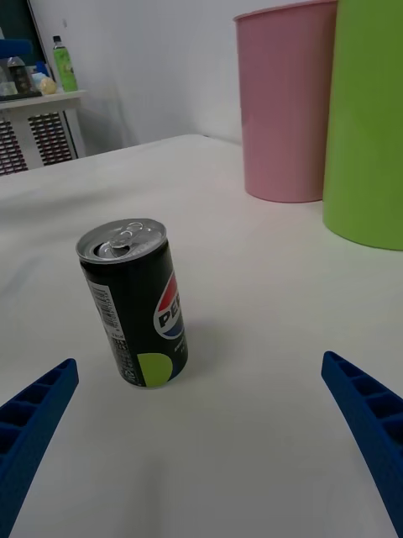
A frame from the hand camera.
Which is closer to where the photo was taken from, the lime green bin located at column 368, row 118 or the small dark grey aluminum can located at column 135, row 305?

the small dark grey aluminum can

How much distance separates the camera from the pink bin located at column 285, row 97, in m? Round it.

roughly 0.39 m

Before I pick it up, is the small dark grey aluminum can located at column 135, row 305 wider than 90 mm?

no

